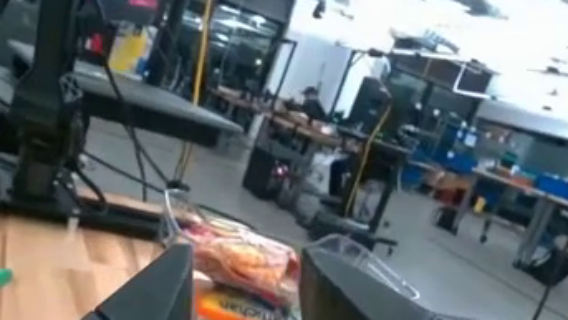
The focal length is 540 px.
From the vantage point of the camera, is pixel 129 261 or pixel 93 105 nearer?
pixel 129 261

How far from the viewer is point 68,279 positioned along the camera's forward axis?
480 mm

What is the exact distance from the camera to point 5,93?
876 mm

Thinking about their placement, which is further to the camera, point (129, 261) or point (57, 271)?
point (129, 261)

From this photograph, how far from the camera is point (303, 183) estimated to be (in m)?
4.200

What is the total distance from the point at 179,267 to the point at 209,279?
1.351 feet

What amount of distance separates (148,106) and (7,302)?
64.3 centimetres

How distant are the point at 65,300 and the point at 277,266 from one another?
0.189m

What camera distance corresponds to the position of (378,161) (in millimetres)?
4071

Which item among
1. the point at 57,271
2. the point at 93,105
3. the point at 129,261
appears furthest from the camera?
the point at 93,105

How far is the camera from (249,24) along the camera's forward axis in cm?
505.2

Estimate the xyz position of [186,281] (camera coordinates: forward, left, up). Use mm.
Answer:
(87, 16, -20)

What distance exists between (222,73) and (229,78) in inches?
3.12

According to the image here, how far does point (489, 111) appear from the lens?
5.016 meters

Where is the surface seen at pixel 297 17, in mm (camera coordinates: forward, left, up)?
(5074, -102, 1319)

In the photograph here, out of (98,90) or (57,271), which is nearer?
(57,271)

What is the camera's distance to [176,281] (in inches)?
3.29

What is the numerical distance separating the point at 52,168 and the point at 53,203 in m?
0.042

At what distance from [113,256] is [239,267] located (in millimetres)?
185

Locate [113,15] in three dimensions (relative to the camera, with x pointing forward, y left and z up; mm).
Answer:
(1096, 360, 304)

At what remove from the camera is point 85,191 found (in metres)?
0.666

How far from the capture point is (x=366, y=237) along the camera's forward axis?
12.219 ft

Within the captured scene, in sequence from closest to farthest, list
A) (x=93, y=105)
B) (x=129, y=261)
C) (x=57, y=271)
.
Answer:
(x=57, y=271), (x=129, y=261), (x=93, y=105)
